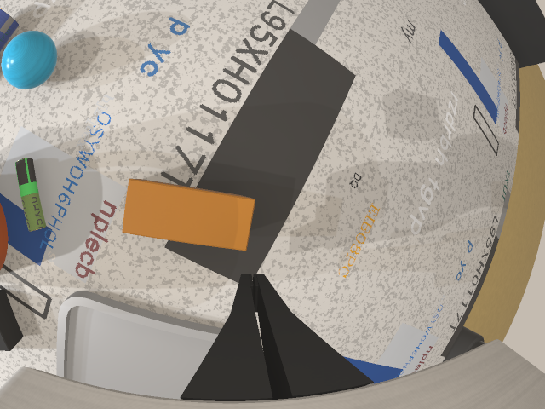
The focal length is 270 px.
How much do the fingers need to go left or right to get in line with the ball?
13.8 centimetres to the left.
Gripper-to-block located at x=187, y=215 alignment offset, please.
3.4 centimetres to the left, 4.0 centimetres up.
Along the approach vector, what's the offset from the TCP to the tray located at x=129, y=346?
About 2.5 centimetres.
Whether the battery located at x=30, y=194 is to the gripper's right.
No.
How far forward is the battery located at x=30, y=194, measured from the fingertips along where the gripper points?
About 1.0 centimetres.
what's the in-plane offset to the tray from the tool tip's line
9.1 centimetres to the left, 6.8 centimetres down.
